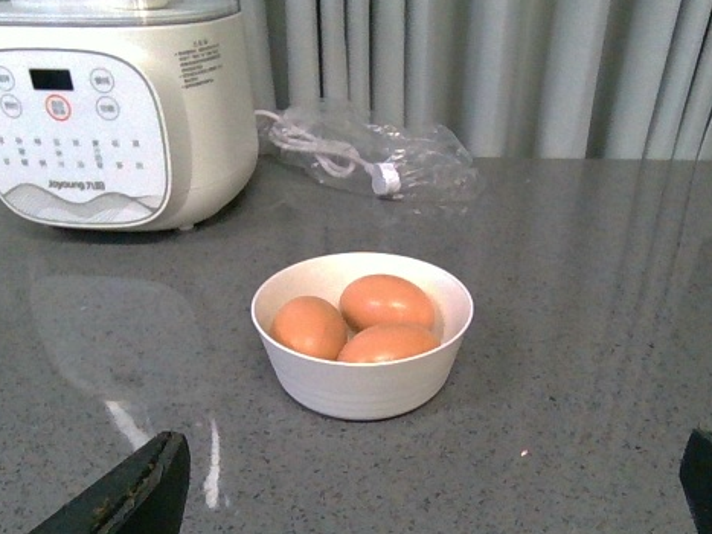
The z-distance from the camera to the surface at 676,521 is 25.0 centimeters.
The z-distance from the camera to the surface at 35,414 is 31.9 centimeters.
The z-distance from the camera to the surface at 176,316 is 40.7 centimeters.
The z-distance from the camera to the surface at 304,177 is 65.8 centimeters.
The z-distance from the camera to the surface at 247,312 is 41.2 centimeters.
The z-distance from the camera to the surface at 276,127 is 70.6 centimeters.
